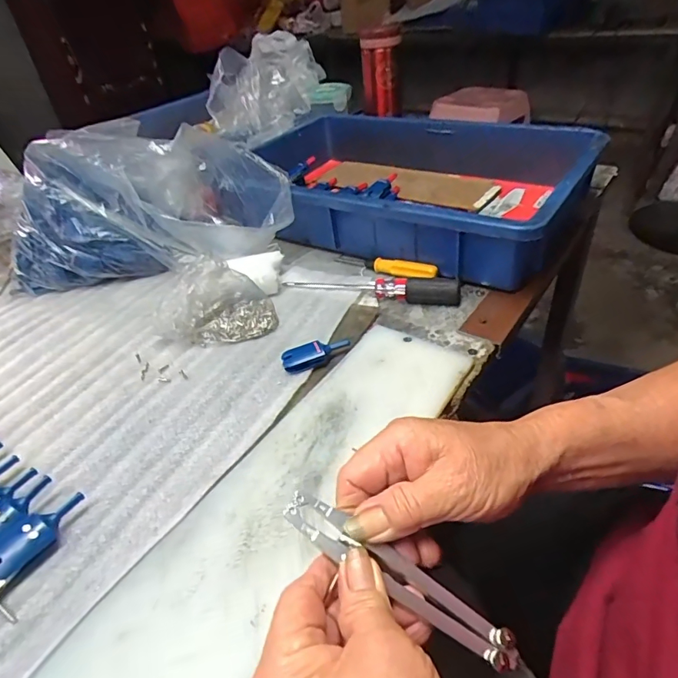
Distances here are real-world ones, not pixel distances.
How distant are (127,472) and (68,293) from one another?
0.297m

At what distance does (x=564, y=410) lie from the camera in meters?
0.252

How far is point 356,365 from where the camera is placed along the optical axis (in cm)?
36.9

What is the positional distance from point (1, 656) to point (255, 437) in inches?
6.70

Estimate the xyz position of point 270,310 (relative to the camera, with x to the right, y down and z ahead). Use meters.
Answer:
(-0.064, -0.027, 0.437)

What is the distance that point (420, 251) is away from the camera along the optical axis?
1.525 feet

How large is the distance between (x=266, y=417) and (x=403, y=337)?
13.6 centimetres

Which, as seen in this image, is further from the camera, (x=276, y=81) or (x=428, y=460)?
(x=276, y=81)

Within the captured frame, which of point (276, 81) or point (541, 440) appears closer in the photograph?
point (541, 440)

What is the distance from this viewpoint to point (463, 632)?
206 millimetres

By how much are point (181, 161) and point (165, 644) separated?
0.452 metres

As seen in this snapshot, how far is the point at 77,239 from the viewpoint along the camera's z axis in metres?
0.503

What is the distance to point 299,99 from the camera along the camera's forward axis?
74.7 centimetres

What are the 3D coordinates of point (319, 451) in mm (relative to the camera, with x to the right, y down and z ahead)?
(-13, 75, 308)

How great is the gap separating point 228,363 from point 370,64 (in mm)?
549

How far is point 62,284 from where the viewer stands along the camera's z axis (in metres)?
0.524

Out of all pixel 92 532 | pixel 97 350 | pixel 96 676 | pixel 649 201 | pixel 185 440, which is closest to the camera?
pixel 96 676

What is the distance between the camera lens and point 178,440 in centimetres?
33.4

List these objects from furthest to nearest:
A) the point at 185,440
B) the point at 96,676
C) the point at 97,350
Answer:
the point at 97,350 → the point at 185,440 → the point at 96,676

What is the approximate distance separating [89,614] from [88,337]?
0.279m

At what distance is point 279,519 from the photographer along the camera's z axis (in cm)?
27.1

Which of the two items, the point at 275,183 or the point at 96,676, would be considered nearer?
the point at 96,676

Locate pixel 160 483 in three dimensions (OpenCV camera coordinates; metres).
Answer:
(-0.119, 0.096, 0.307)
